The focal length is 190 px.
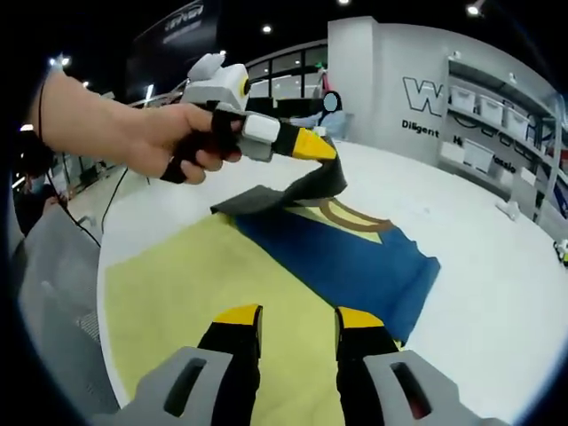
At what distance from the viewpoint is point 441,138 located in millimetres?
1653

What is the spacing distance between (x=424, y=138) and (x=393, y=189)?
2.23m

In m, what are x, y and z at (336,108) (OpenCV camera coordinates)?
(0.517, -1.369, 1.943)

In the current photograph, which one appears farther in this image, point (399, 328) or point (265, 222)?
point (265, 222)

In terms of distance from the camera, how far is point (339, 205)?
0.35m

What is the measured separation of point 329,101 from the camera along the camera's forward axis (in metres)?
1.95

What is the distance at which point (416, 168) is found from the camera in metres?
0.65

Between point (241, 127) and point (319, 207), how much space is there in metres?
0.22

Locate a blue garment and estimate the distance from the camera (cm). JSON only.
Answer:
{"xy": [355, 257], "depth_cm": 23.4}

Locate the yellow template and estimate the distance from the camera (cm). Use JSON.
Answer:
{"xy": [205, 284], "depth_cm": 19.9}

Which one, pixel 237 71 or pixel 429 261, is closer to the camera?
pixel 237 71

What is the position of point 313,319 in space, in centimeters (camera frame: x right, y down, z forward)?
(1.9, 9.6, 16.7)

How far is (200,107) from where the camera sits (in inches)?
5.59

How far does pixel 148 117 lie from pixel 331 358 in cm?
27.3

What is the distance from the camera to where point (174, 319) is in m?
0.15

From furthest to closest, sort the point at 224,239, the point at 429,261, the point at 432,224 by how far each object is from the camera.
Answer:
the point at 432,224
the point at 224,239
the point at 429,261

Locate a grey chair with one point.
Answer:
(44, 266)

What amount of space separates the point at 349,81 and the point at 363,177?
2345mm

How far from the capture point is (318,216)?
318 mm

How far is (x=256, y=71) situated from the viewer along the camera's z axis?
12.076ft
